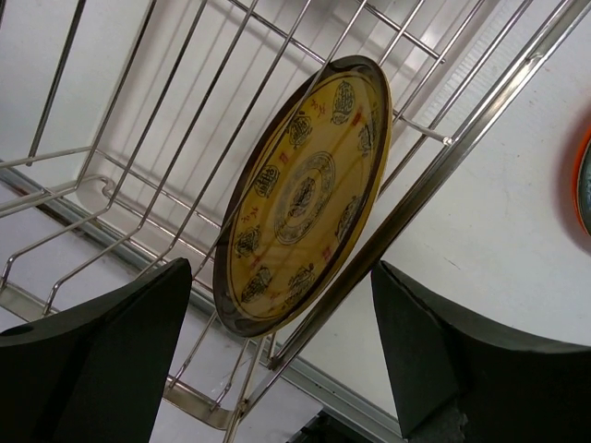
the surface at 162,199 depth estimate:
0.296 m.
the surface at 138,344 depth estimate:
0.100 m.
the surface at 135,38 depth estimate:
0.261 m.
